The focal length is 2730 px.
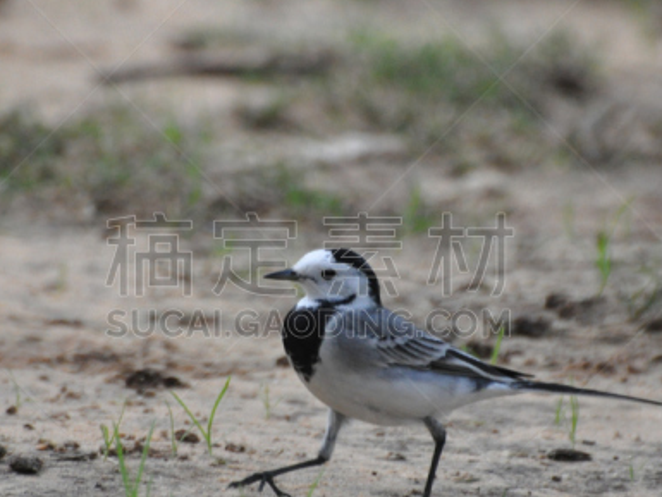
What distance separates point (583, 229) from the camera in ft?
43.1

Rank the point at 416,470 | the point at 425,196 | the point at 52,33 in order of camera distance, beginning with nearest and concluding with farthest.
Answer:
the point at 416,470, the point at 425,196, the point at 52,33

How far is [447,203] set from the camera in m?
13.6

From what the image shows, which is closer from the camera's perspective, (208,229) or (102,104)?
(208,229)

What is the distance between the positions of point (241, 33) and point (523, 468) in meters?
8.86

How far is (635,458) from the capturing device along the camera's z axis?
9111 mm

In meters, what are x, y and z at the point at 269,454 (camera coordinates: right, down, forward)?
(-0.20, 0.68, 8.93)

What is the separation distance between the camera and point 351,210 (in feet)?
43.8

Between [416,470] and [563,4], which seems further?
[563,4]

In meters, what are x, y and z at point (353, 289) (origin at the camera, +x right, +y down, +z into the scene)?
(0.07, 0.14, 9.00)

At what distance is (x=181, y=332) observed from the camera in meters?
10.9

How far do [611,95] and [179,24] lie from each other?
10.5 feet

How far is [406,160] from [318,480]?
6.07 meters

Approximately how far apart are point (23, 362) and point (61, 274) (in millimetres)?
1665

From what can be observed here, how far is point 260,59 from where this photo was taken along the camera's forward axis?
1639 centimetres

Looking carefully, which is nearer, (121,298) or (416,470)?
(416,470)

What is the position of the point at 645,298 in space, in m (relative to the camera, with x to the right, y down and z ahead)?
(1.31, 0.21, 11.35)

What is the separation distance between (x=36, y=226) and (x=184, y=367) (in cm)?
274

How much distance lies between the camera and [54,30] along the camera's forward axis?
17862 millimetres

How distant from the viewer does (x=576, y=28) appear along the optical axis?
63.2ft

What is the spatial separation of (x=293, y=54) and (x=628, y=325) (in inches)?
227

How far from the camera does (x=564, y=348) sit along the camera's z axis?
35.5ft

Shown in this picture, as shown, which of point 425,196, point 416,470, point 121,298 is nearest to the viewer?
point 416,470
